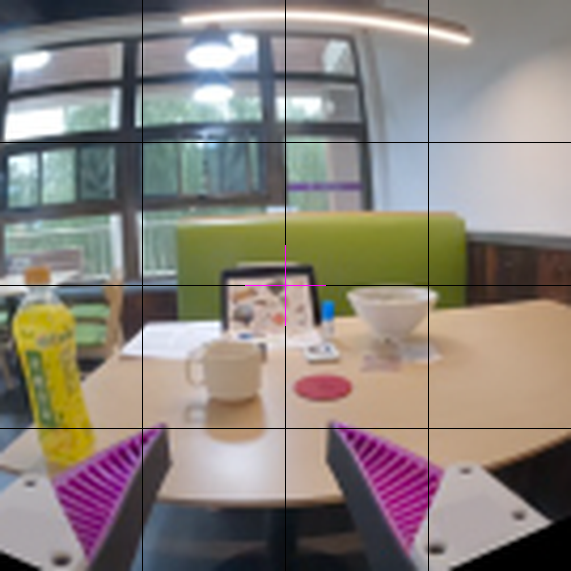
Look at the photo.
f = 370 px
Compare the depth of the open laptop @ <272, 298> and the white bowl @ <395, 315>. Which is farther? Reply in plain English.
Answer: My answer is the open laptop.
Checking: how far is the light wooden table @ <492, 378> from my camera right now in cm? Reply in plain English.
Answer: Maybe 53.3 cm.
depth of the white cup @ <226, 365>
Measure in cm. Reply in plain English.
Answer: It's 49.0 cm away.
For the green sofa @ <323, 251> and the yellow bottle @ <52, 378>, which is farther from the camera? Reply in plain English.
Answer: The green sofa is further away.
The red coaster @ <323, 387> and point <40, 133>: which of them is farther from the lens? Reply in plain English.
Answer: Point <40, 133> lies farther out.
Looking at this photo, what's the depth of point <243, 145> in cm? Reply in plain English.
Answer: 316.8 cm.
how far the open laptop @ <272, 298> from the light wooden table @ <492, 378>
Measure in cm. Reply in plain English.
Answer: 57.2 cm
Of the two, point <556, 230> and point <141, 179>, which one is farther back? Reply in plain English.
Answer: I think point <141, 179>.
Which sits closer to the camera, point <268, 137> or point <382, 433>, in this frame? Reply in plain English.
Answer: It looks like point <382, 433> is nearer.
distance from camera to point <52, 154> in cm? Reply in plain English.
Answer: About 272.7 cm.
